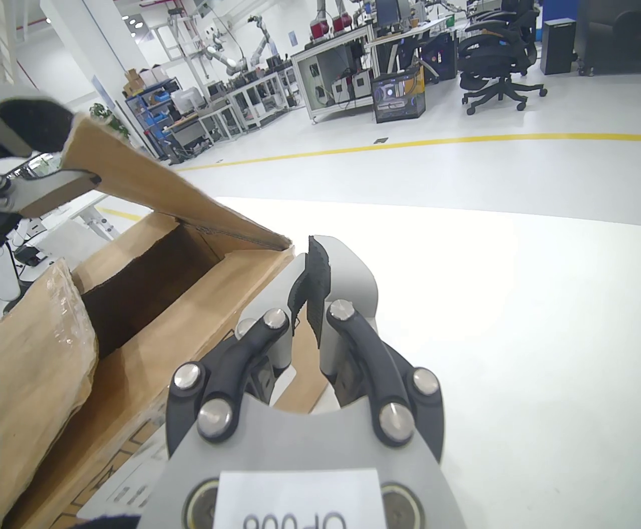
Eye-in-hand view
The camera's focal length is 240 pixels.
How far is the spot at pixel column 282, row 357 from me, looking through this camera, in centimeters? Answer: 8.8
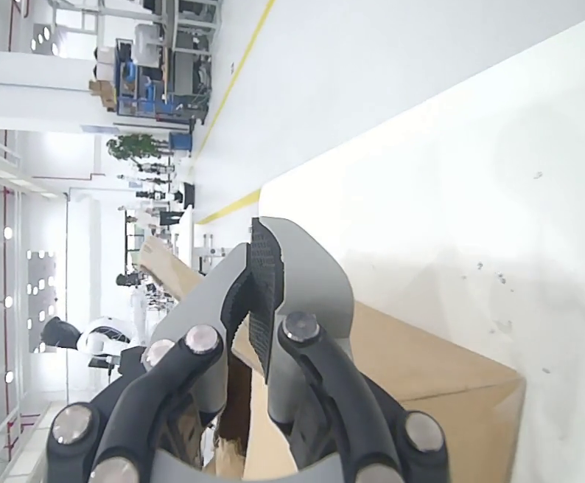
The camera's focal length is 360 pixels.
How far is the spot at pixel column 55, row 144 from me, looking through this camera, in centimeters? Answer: 673.2
